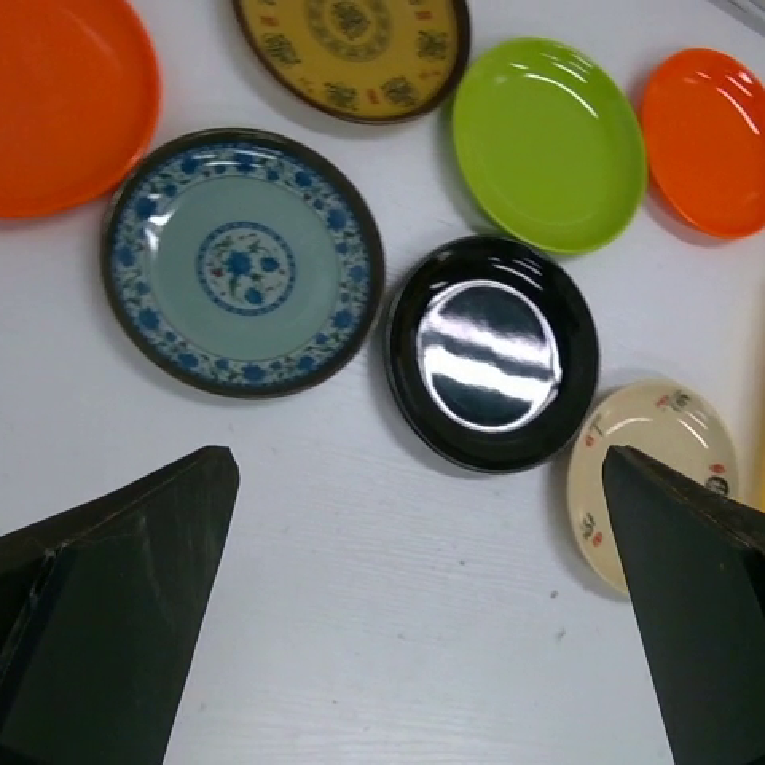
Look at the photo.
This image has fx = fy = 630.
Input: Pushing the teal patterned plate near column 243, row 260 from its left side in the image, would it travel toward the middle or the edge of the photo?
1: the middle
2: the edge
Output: 1
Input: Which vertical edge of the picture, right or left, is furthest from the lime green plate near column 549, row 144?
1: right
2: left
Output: 2
